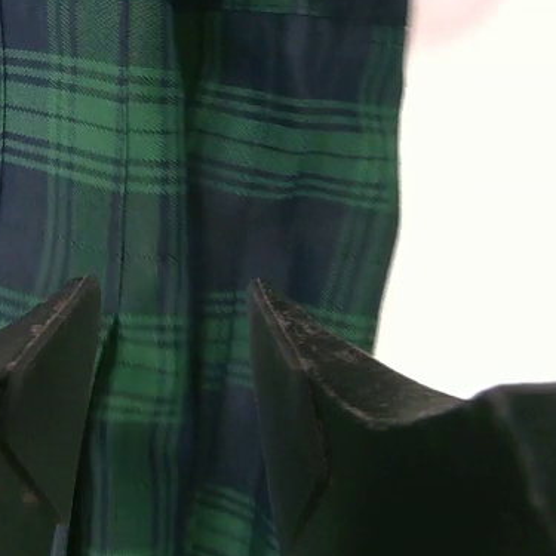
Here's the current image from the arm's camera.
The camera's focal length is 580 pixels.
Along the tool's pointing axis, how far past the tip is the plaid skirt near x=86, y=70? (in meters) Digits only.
0.073

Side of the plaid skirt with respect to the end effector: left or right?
left

